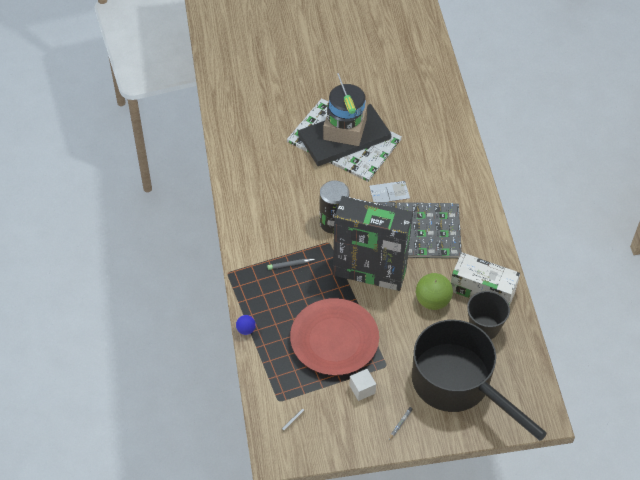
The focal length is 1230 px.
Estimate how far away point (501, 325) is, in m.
2.59
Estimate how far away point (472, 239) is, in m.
2.81
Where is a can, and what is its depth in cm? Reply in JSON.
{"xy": [340, 104], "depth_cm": 283.9}
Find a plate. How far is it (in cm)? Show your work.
Position in the image: (334, 336)
Endpoints: (290, 336), (378, 336)
Apparent size = 378 - 290 = 88 px
True size ~ 18.9 cm
Depth = focal length * true size / apparent size = 1230 * 18.9 / 88 = 264.2 cm
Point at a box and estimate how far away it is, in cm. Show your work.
Position in the image: (483, 278)
Endpoints: (454, 271), (514, 292)
Apparent size = sqrt((514 - 454)**2 + (292 - 271)**2) = 64 px
True size ~ 13.7 cm
Depth = focal length * true size / apparent size = 1230 * 13.7 / 64 = 263.3 cm
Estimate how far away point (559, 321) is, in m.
3.60
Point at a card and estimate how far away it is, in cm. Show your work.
Position in the image: (389, 192)
Endpoints: (372, 194), (406, 189)
Apparent size = sqrt((406 - 372)**2 + (194 - 189)**2) = 34 px
True size ~ 8.3 cm
Depth = focal length * true size / apparent size = 1230 * 8.3 / 34 = 300.3 cm
